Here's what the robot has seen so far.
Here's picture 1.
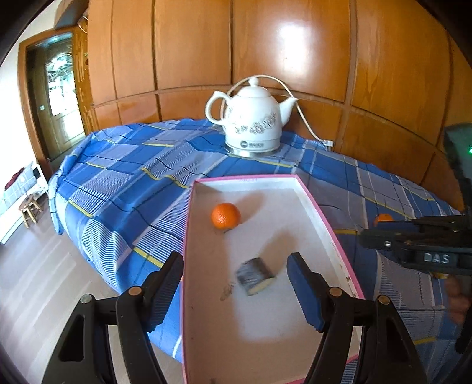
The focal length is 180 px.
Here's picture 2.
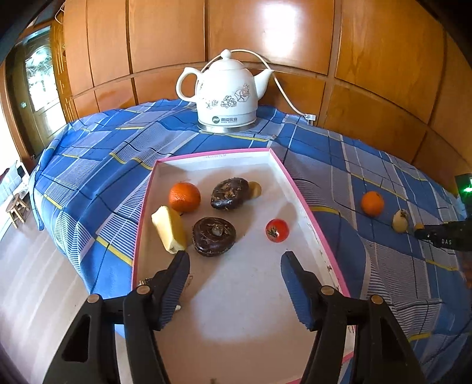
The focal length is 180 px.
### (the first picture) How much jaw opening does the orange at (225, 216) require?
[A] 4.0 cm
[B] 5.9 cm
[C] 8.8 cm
[A]

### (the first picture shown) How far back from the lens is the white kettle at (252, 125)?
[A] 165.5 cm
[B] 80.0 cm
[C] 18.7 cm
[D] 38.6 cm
[D]

